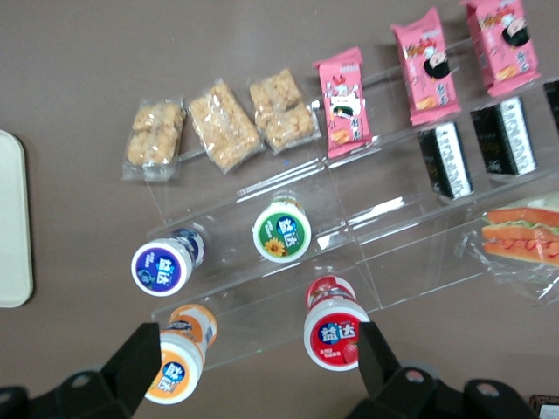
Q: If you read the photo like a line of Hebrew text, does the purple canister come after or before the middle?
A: after
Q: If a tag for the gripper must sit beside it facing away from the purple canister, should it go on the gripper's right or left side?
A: right
